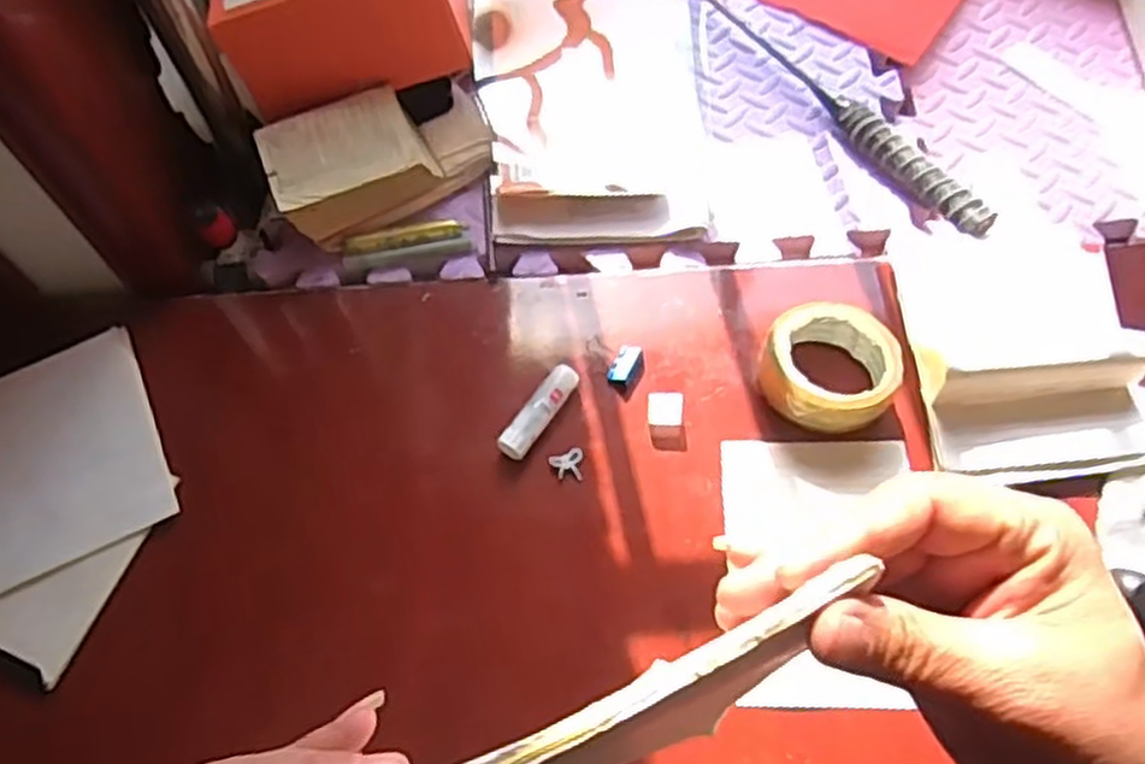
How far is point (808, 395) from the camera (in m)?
0.653
